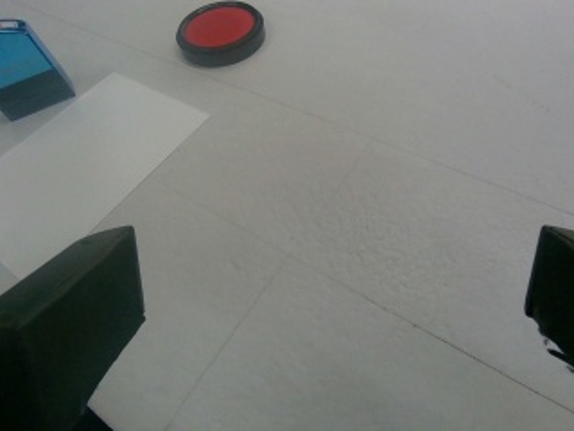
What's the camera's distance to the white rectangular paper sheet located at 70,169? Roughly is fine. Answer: 10 inches.
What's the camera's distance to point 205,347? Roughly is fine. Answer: 7 inches.
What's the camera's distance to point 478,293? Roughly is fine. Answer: 7 inches.
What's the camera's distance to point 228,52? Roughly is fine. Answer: 11 inches.
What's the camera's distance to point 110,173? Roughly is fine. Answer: 10 inches.
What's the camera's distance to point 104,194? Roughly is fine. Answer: 9 inches.
